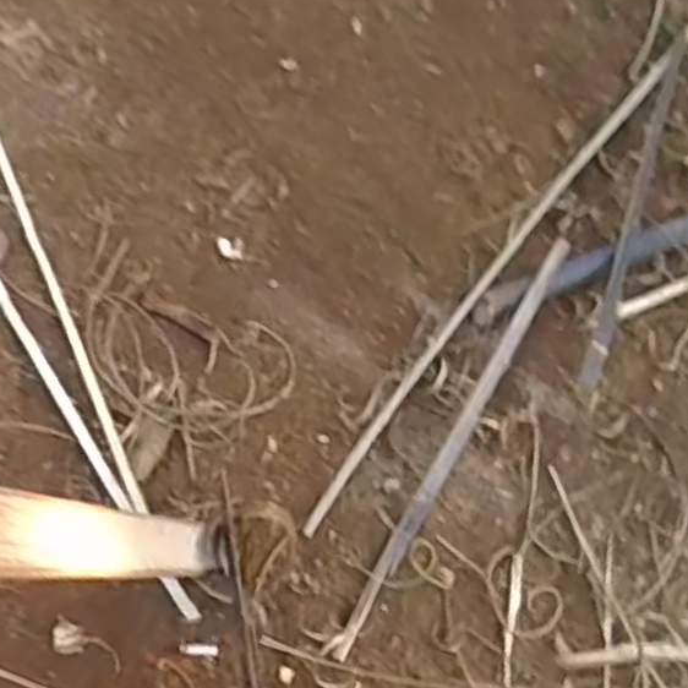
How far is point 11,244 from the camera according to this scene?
0.937 metres

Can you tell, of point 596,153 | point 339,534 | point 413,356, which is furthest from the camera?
point 596,153

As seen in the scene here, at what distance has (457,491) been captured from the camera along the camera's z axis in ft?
2.813

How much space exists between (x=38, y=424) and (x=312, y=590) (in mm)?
300

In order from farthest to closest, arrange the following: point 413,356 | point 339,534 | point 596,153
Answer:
point 596,153 → point 413,356 → point 339,534

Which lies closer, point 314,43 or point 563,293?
point 563,293

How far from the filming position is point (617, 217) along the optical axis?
100.6 centimetres

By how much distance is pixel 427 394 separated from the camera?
0.897m

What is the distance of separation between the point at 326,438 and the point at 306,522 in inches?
3.43

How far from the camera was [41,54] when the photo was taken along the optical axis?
1.061 metres

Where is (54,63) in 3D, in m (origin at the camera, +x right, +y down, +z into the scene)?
(-0.325, -0.312, 1.056)

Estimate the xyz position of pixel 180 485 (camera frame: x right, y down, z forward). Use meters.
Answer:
(-0.151, 0.130, 0.837)

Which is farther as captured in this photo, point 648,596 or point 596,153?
point 596,153

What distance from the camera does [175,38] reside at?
1085 mm

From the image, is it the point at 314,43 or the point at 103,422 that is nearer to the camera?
the point at 103,422

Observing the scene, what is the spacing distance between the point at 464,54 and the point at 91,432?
607mm

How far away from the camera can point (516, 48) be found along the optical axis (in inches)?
43.84

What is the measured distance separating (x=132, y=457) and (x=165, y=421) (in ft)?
0.153

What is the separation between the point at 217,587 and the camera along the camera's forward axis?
2.603 feet

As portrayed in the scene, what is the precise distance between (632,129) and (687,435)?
0.351 m

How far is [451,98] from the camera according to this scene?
3.509ft

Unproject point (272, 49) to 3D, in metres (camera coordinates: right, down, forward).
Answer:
(-0.082, -0.327, 1.076)

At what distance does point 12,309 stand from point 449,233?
452 mm
